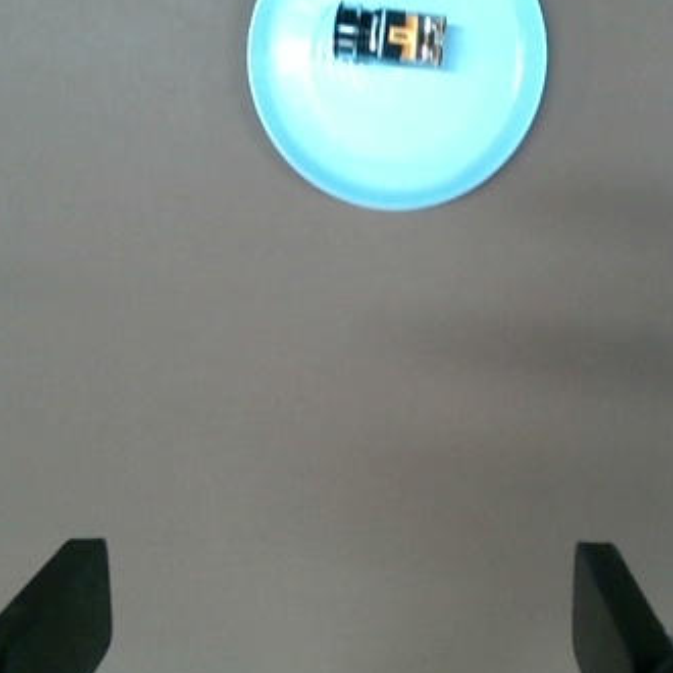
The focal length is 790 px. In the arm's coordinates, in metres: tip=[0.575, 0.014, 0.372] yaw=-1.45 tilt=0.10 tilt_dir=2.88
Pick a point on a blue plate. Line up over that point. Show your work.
Blue plate: at (406, 153)
Going straight down, the gripper lands at: (397, 276)
Offset right in the picture ≈ 0.008 m
Offset up in the picture ≈ 0.083 m
Picture right, in the arm's axes = (cos(yaw), sin(yaw)) = (cos(-1.45), sin(-1.45)) = (0.121, -0.993)
Picture up, in the arm's axes = (-sin(yaw), cos(yaw)) = (0.993, 0.121)
Move = offset right × picture right + offset up × picture up = 0.008 × (0.121, -0.993) + 0.083 × (0.993, 0.121) = (0.083, 0.002) m
Target = tip + move = (0.575, 0.014) + (0.083, 0.002) = (0.658, 0.016) m
Length of the move = √(0.083² + 0.002²) = 0.083 m
Lined up before the move (within 0.02 m)? 0.083 ≥ 0.02, so no
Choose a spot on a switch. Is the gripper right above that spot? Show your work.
Switch: at (390, 33)
Going straight down, the gripper lands at: (397, 276)
Offset right in the picture ≈ 0.001 m
Offset up in the picture ≈ 0.154 m
Picture right, in the arm's axes = (cos(yaw), sin(yaw)) = (cos(-1.45), sin(-1.45)) = (0.121, -0.993)
Picture up, in the arm's axes = (-sin(yaw), cos(yaw)) = (0.993, 0.121)
Move = offset right × picture right + offset up × picture up = 0.001 × (0.121, -0.993) + 0.154 × (0.993, 0.121) = (0.153, 0.018) m
Target = tip + move = (0.575, 0.014) + (0.153, 0.018) = (0.728, 0.032) m
Length of the move = √(0.153² + 0.018²) = 0.154 m
Lined up (within 0.02 m)? 0.154 ≥ 0.02, so no
